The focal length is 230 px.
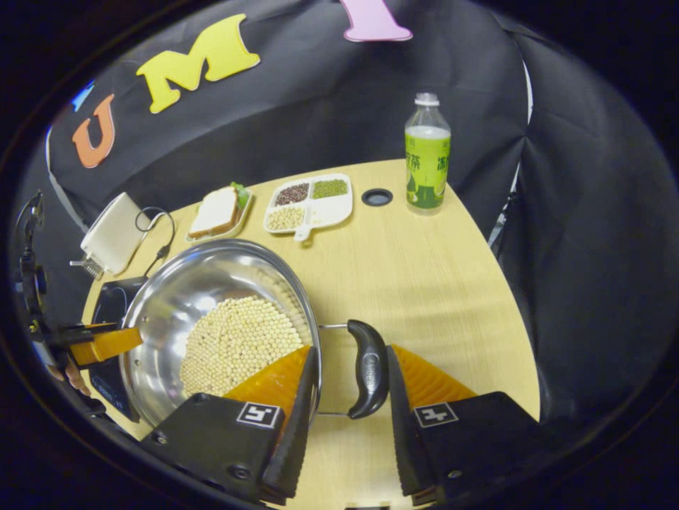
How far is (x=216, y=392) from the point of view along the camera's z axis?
0.574ft

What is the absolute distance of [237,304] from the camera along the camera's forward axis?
250mm

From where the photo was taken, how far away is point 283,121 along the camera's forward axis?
0.493m

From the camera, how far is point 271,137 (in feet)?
1.728

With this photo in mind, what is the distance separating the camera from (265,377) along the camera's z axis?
9.8 centimetres

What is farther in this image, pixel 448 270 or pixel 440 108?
pixel 440 108

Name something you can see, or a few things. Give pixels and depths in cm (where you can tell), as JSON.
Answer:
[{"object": "pot", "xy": [198, 291], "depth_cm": 24.9}, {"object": "cooktop", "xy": [109, 304]}]

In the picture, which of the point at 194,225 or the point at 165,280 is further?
the point at 194,225

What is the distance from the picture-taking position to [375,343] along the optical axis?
13.3 centimetres

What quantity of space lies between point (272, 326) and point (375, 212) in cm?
25.3

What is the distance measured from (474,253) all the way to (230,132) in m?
0.656

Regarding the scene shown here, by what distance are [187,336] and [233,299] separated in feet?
0.322

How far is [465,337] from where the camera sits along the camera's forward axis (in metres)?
0.202

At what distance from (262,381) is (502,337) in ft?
0.781

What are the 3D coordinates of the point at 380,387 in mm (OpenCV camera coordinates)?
(24, 88, 111)

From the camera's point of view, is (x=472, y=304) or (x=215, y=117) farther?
(x=215, y=117)

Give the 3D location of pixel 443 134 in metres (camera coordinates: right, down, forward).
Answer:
(0.129, -0.174, 0.228)

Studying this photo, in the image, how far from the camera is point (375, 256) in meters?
0.306
